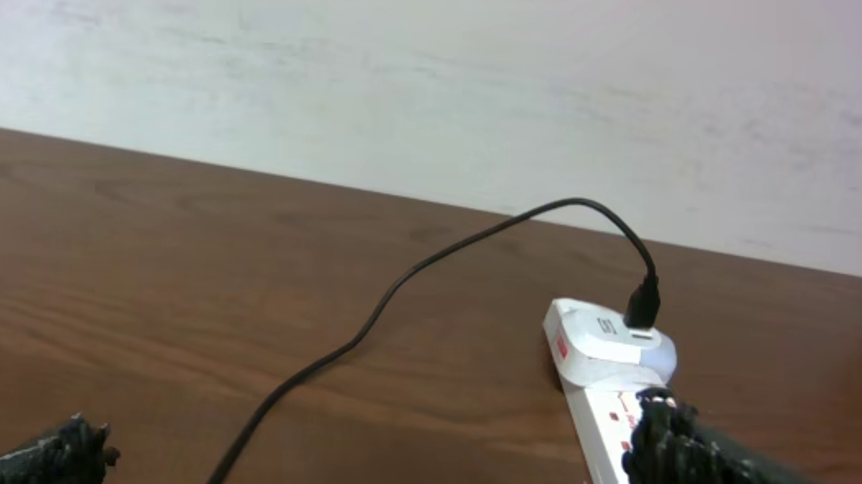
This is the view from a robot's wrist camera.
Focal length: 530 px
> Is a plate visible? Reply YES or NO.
NO.
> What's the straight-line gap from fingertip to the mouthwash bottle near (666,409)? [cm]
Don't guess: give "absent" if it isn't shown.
absent
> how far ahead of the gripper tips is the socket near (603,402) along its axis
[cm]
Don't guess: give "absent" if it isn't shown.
18.3 cm forward.
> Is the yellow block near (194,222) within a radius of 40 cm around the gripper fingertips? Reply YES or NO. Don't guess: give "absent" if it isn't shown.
absent
